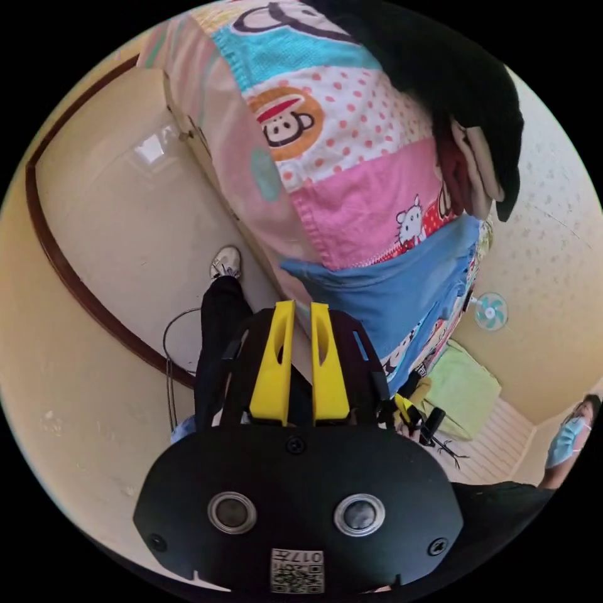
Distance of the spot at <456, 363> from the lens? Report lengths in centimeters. 181.8
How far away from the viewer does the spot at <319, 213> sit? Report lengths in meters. 0.179
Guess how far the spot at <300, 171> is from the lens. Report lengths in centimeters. 14.8
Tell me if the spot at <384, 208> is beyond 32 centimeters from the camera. No.
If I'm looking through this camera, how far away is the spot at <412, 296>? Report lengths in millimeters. 302
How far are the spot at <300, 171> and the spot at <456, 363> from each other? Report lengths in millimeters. 2811
